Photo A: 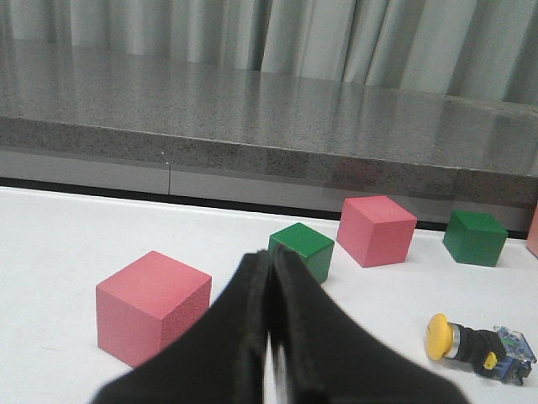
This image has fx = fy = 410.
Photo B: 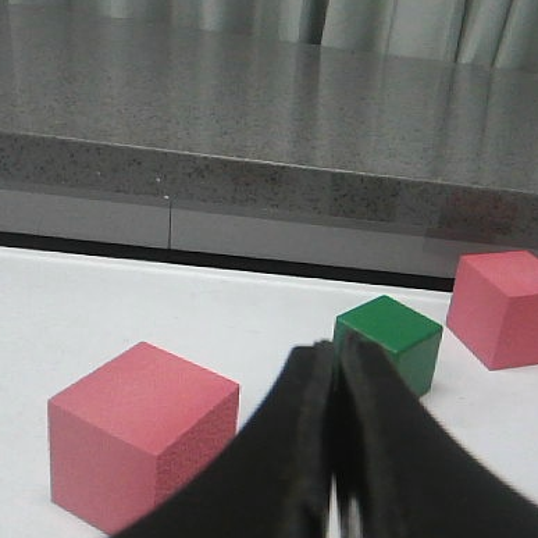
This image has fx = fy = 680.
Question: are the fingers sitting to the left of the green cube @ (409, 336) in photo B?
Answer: yes

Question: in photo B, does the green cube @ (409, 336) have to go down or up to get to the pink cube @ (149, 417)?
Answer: down

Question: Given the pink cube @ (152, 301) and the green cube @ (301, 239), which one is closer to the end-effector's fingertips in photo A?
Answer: the pink cube

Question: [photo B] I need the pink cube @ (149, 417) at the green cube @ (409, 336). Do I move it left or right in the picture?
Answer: right

